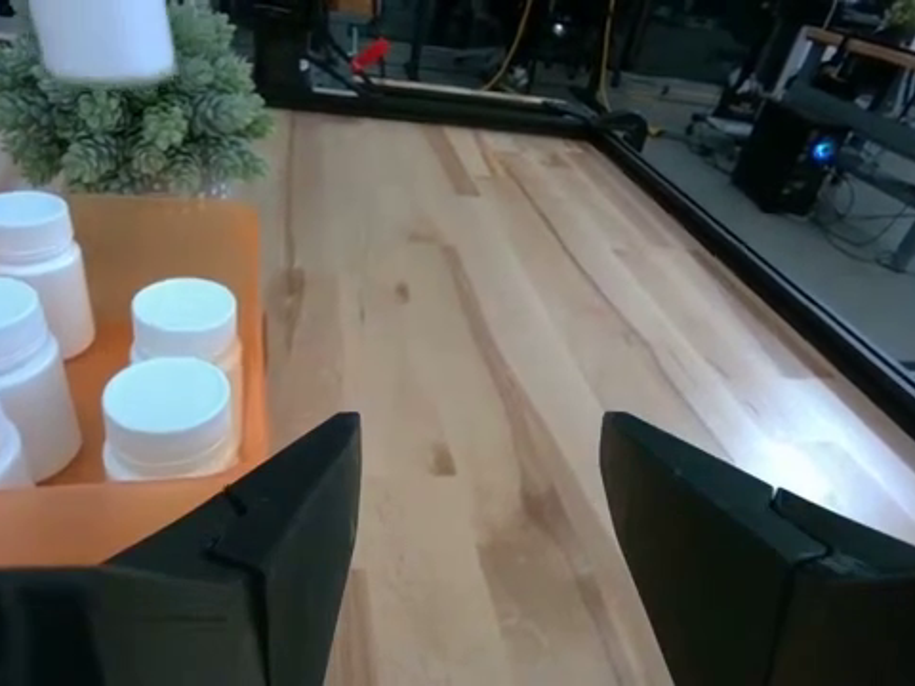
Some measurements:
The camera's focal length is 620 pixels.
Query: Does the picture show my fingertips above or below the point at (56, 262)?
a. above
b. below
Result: b.
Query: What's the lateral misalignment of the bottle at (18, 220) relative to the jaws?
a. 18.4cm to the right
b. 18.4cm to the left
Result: b.
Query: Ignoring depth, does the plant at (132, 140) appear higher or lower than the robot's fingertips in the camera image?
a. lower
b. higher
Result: b.
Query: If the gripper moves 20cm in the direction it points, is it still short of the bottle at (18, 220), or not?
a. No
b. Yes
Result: a.
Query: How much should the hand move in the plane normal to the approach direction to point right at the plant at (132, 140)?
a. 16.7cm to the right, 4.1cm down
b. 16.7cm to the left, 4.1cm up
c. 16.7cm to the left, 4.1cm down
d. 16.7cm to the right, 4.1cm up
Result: b.
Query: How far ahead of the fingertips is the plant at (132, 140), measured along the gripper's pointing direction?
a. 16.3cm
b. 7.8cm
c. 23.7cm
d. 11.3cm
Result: c.
